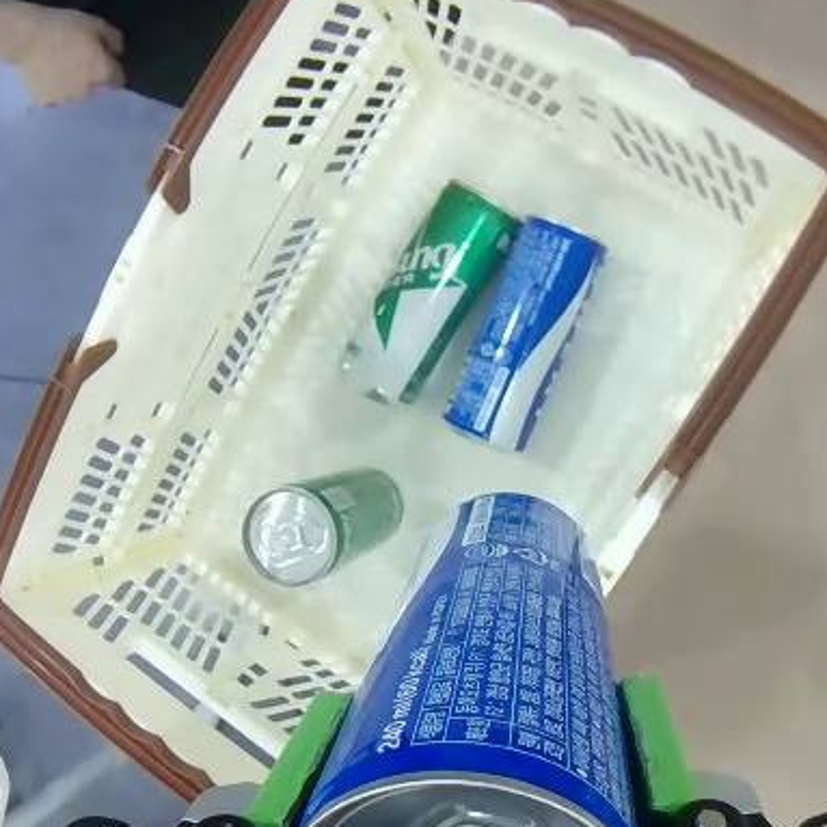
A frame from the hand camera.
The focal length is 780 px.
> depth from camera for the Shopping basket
Its depth is about 30.5 centimetres.
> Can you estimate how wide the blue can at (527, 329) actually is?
About 4.7 centimetres across.
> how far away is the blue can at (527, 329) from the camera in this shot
Around 41.9 centimetres.
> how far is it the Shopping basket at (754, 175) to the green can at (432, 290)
roughly 19.0 centimetres
